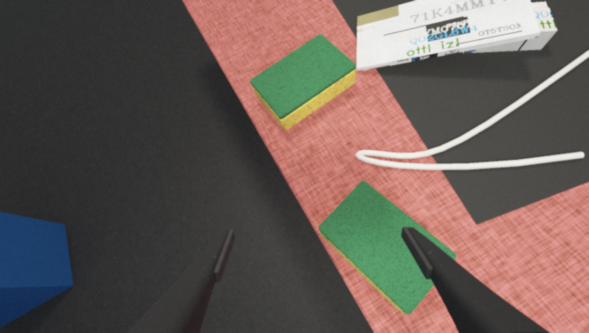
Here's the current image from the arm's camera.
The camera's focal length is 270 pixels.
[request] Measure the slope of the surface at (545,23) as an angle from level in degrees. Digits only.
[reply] 0
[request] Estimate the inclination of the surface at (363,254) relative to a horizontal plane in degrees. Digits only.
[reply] 0
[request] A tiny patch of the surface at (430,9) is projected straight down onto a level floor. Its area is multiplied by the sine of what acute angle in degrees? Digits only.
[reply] 77
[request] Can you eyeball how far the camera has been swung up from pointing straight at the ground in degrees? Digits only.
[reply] 24
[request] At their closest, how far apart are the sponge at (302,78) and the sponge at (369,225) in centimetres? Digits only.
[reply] 11.3
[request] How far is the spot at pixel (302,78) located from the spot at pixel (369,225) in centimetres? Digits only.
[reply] 18.4
